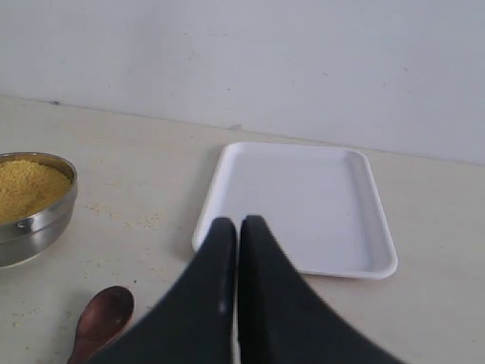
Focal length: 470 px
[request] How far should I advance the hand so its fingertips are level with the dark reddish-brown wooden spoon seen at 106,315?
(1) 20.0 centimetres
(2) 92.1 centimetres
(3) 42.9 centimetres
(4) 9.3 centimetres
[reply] (1)
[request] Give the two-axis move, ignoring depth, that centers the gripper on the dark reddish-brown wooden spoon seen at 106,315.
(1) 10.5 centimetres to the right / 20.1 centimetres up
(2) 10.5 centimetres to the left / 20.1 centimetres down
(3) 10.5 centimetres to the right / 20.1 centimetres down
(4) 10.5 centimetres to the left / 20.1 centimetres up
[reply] (2)
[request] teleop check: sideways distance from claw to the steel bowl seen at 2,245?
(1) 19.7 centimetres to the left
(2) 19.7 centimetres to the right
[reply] (1)
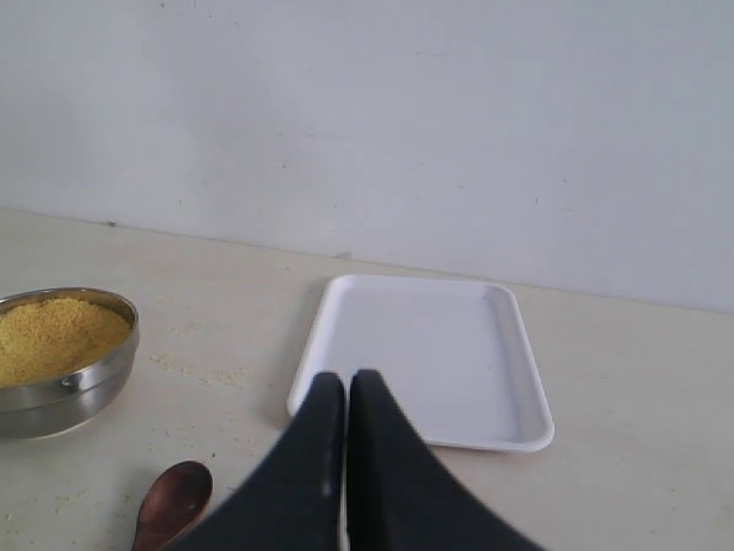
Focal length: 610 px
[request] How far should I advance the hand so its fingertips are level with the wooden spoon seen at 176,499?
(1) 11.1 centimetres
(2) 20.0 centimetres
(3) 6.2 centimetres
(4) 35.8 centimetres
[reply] (2)
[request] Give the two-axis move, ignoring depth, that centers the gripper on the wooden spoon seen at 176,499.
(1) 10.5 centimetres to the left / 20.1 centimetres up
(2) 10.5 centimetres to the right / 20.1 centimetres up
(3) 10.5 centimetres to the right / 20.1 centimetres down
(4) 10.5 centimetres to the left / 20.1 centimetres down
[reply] (4)
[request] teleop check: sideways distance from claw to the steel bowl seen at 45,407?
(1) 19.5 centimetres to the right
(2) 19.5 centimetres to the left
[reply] (2)
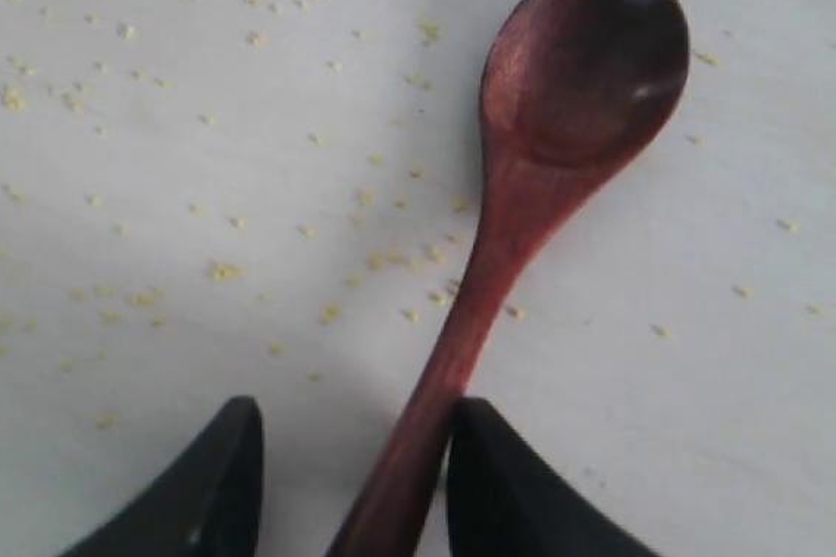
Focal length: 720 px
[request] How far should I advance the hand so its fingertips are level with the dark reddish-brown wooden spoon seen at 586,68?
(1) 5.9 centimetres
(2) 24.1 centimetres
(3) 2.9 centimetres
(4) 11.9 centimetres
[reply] (1)
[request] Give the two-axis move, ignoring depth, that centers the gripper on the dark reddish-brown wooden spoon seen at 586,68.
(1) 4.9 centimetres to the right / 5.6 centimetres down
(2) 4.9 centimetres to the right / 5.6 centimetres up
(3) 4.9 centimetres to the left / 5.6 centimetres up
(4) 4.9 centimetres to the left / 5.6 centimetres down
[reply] (2)
